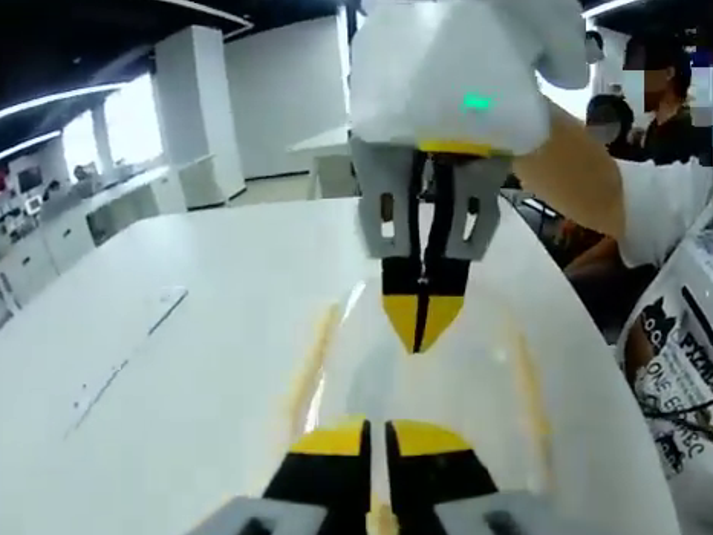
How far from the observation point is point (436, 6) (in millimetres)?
77

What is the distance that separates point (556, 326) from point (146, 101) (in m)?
5.819

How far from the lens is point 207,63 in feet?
11.248

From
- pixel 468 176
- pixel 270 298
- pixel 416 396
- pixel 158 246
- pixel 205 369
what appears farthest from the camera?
pixel 158 246

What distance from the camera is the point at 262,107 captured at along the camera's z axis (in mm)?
4415

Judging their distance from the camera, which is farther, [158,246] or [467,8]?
[158,246]

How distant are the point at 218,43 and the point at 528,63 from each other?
5.158 m

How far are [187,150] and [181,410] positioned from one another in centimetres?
448.0

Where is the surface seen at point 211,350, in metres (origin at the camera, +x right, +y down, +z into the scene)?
(-0.169, 0.096, 0.340)

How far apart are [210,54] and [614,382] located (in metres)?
5.014

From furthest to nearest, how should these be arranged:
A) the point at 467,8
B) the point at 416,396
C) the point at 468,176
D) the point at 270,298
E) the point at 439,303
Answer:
1. the point at 270,298
2. the point at 416,396
3. the point at 439,303
4. the point at 468,176
5. the point at 467,8

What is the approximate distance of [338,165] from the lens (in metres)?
2.319

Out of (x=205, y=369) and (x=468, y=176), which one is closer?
(x=468, y=176)

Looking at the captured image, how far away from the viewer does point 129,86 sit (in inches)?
149.41

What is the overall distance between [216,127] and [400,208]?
4.555 metres

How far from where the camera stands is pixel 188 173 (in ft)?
12.327

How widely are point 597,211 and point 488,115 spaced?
26.4 cm

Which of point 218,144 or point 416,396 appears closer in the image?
point 416,396

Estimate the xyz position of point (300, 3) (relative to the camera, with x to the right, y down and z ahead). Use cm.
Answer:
(-86.8, -378.2, 343.9)

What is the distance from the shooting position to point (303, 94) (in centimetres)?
426.6

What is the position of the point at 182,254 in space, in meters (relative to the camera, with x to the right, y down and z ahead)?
(-0.377, -0.029, 0.628)

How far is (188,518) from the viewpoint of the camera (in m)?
0.160

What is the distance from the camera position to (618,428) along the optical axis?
0.573 ft
